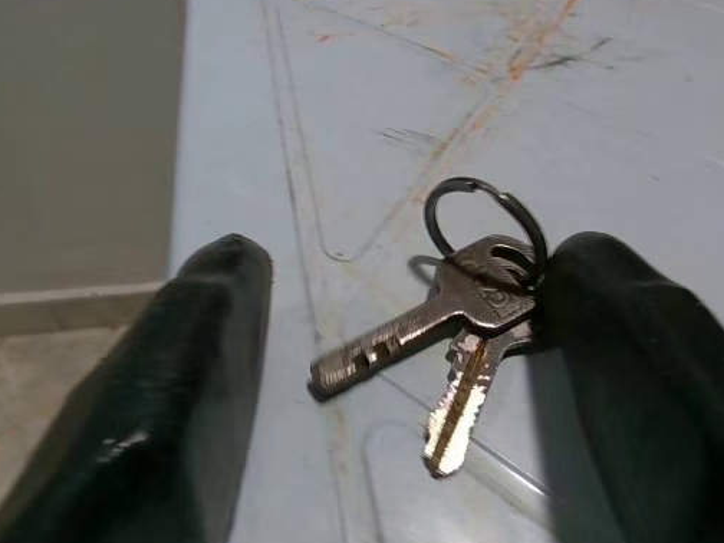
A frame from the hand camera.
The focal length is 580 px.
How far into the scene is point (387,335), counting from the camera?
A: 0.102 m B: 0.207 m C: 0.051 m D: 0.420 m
A
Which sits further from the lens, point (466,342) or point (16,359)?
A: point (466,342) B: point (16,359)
B
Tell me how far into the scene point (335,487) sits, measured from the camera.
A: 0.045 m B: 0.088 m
B
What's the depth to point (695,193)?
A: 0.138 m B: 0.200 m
A
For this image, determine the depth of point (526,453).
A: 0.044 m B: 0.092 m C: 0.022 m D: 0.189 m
B
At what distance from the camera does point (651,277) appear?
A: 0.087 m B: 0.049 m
A
